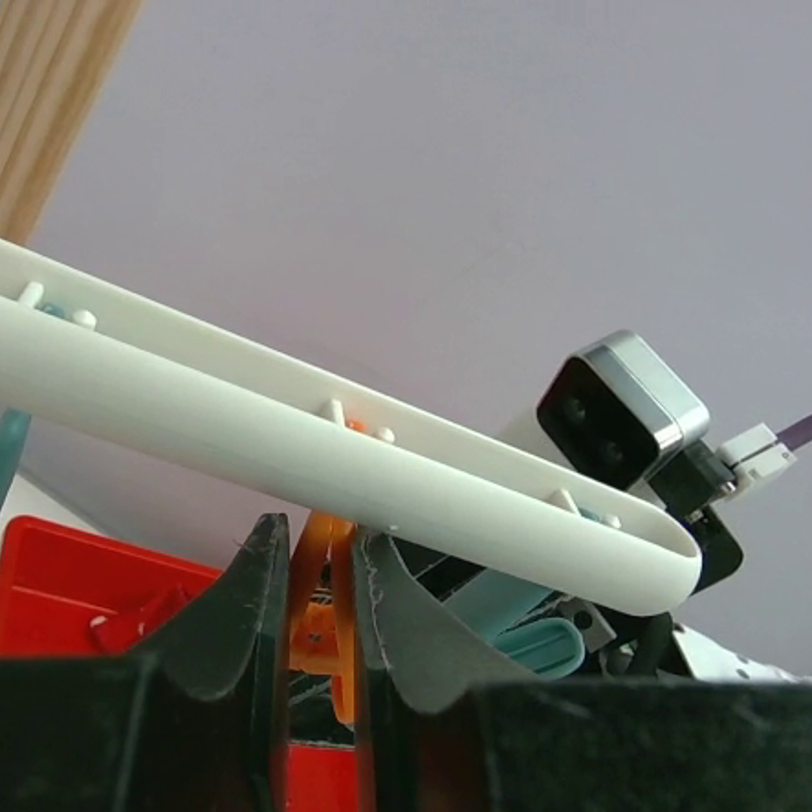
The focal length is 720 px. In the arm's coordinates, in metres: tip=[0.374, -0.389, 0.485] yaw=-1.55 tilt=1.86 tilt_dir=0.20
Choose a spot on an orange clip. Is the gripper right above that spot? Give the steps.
Orange clip: at (334, 614)
Going straight down, the gripper lands at: (320, 533)
Offset right in the image ~ 0.005 m
Offset up in the image ~ -0.020 m
Image right, in the arm's axes = (cos(yaw), sin(yaw)) = (cos(-1.55), sin(-1.55)) = (0.021, -1.000)
Image up, in the arm's axes = (-sin(yaw), cos(yaw)) = (1.000, 0.021)
Move = offset right * image right + offset up * image up = 0.005 * (0.021, -1.000) + (-0.020) * (1.000, 0.021) = (-0.020, -0.005) m
Target = tip + move = (0.374, -0.389) + (-0.020, -0.005) = (0.354, -0.394) m
Distance to move = sqrt((-0.020)**2 + (-0.005)**2) = 0.021 m
Lined up (within 0.02 m)? 0.021 >= 0.02, so no
